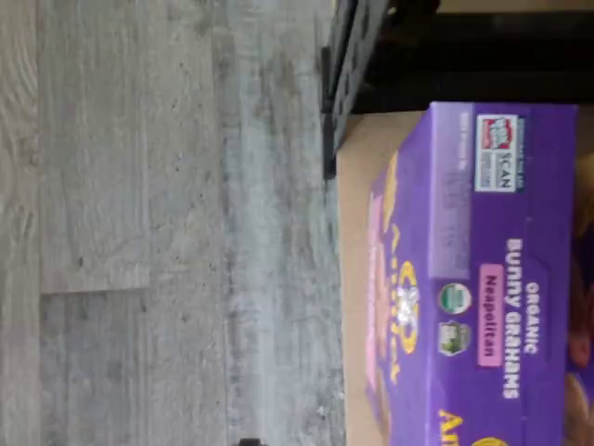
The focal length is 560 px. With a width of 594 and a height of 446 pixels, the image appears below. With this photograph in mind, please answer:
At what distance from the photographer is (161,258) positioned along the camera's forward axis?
0.446 metres

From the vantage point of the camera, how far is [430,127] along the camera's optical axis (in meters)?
0.185

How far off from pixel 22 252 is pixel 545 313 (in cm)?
39.9

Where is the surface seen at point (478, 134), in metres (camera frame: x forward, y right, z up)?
(0.180, 0.056, 0.032)

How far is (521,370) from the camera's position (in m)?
0.176

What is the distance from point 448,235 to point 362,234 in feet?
0.662

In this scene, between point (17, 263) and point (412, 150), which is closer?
point (412, 150)

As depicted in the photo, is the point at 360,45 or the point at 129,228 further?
the point at 129,228

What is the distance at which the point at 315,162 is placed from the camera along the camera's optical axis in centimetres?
45.9

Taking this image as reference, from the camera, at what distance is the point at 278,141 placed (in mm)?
459

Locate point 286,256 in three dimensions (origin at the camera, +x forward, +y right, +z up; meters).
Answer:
(0.451, -0.015, -0.019)

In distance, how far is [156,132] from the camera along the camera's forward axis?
1.493ft

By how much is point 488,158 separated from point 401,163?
5.9 cm

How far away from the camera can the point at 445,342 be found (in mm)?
177

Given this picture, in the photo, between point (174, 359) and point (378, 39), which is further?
point (174, 359)

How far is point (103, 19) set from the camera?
0.461 m

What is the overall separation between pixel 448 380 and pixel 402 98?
226 millimetres

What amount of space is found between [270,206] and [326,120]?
0.083m

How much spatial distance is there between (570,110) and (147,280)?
1.132ft

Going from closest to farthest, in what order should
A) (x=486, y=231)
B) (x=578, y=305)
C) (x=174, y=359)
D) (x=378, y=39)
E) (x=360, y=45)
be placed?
(x=486, y=231)
(x=378, y=39)
(x=360, y=45)
(x=578, y=305)
(x=174, y=359)

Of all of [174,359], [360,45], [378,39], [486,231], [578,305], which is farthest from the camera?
[174,359]

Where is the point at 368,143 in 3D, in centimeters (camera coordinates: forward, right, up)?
(38.6, 4.4, 6.2)

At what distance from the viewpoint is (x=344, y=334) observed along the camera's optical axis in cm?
38.1
